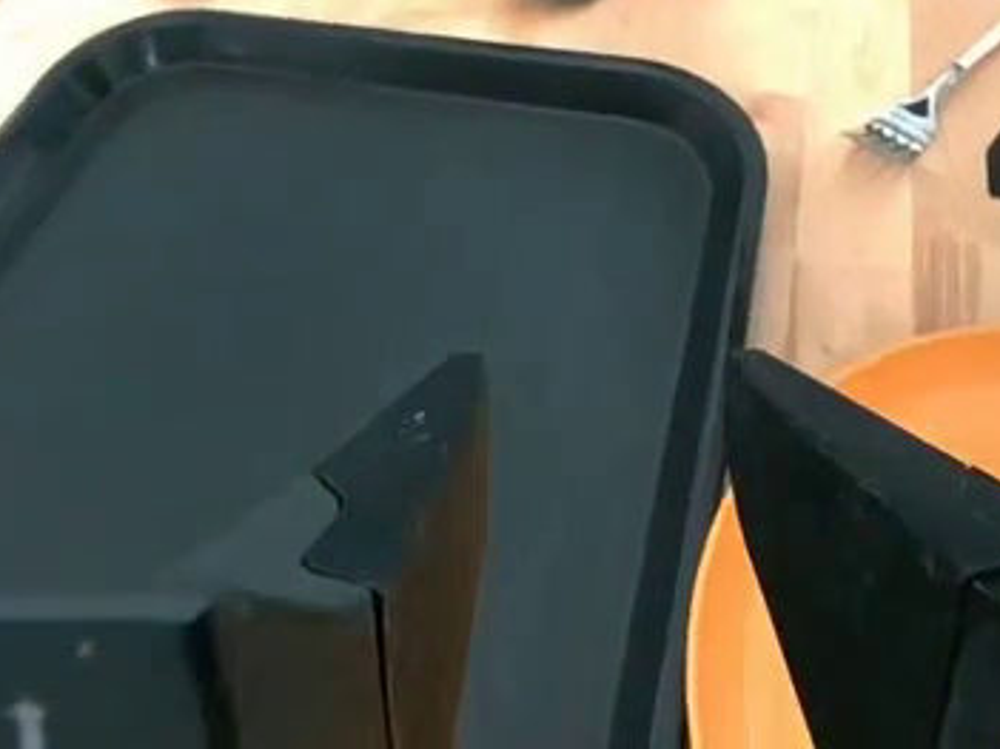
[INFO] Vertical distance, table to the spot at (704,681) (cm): 2.3
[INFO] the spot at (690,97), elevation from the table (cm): 1.9
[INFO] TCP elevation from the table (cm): 21.1
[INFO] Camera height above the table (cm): 30.9
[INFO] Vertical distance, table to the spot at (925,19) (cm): 0.0
